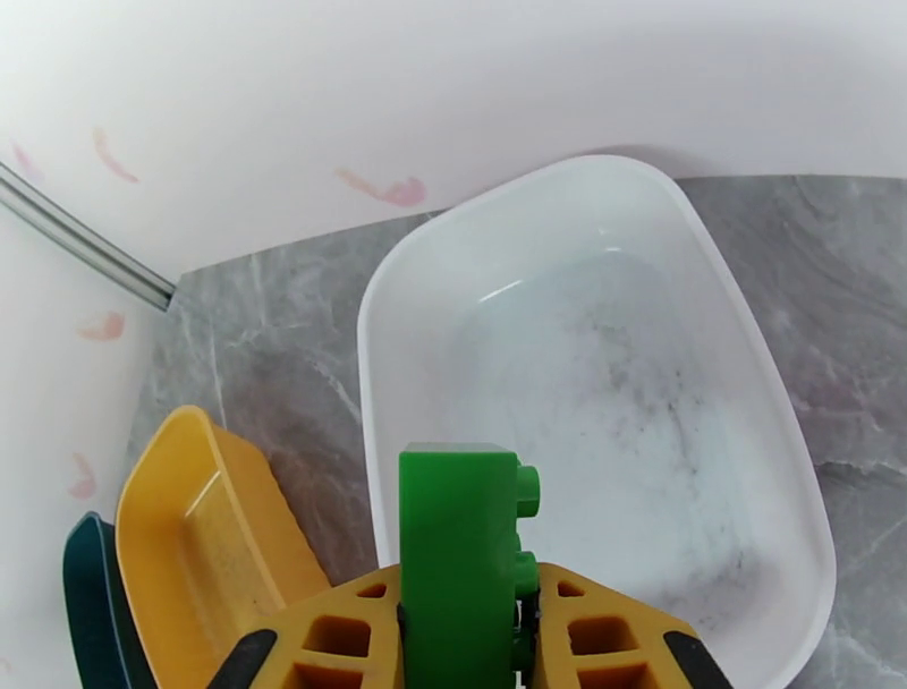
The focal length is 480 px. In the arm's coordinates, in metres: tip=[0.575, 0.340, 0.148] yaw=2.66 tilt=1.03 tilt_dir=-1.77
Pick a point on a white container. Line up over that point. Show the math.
White container: pixel (391, 282)
Spot straight below the gripper: (475, 584)
Offset right in the image: about -0.075 m
Offset up in the image: about 0.143 m
Image right, in the arm's axes = (cos(yaw), sin(yaw)) = (cos(2.66), sin(2.66)) = (-0.886, 0.463)
Image up, in the arm's axes = (-sin(yaw), cos(yaw)) = (-0.463, -0.886)
Move = offset right * image right + offset up * image up = -0.075 * (-0.886, 0.463) + 0.143 * (-0.463, -0.886) = (0.000, -0.161) m
Goal = tip + move = (0.575, 0.340) + (0.000, -0.161) = (0.575, 0.179) m
Length of the move = sqrt(0.000^2 + (-0.161)^2) = 0.161 m
Lined up before moving (within 0.02 m)? 0.161 >= 0.02, so no
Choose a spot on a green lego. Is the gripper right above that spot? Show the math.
Green lego: pixel (455, 544)
Spot straight below the gripper: (475, 584)
Offset right in the image: about 0.007 m (measured parallel to the ground, though from here the point appears left of the landing spot)
Offset up in the image: about 0.007 m
Image right, in the arm's axes = (cos(yaw), sin(yaw)) = (cos(2.66), sin(2.66)) = (-0.886, 0.463)
Image up, in the arm's axes = (-sin(yaw), cos(yaw)) = (-0.463, -0.886)
Move = offset right * image right + offset up * image up = 0.007 * (-0.886, 0.463) + 0.007 * (-0.463, -0.886) = (-0.009, -0.003) m
Goal = tip + move = (0.575, 0.340) + (-0.009, -0.003) = (0.566, 0.337) m
Length of the move = sqrt((-0.009)^2 + (-0.003)^2) = 0.009 m
Lined up (within 0.02 m)? 0.009 < 0.02, so yes
